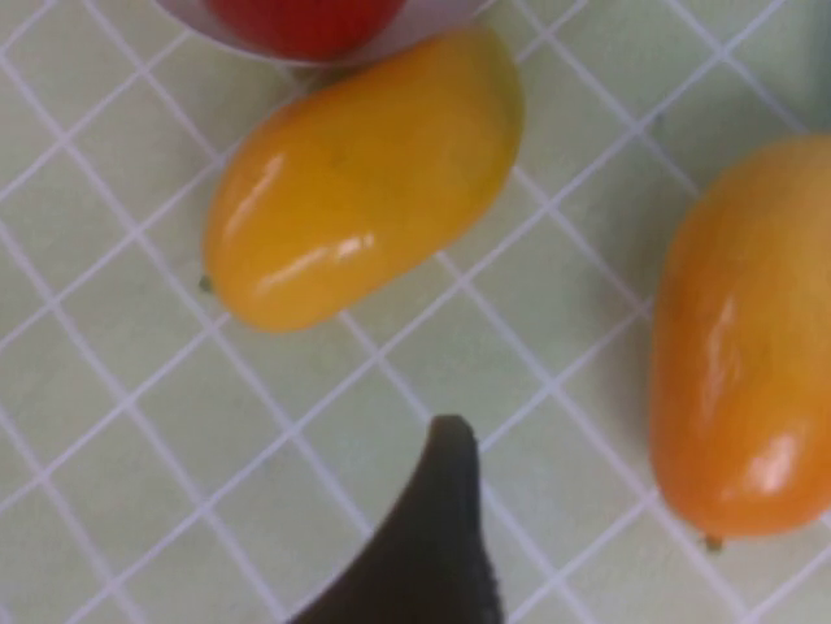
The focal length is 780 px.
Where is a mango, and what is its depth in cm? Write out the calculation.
Position in the image: (740, 350)
Endpoints: (740, 161), (740, 536)
Span in pixels = 536 - 161 = 375 px
Physical span ≈ 10.7 cm
Depth = focal length × physical span / span in pixels = 780 × 10.7 / 375 = 22.3 cm
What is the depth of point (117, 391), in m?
0.28
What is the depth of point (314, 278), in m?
0.23
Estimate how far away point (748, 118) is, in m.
0.28
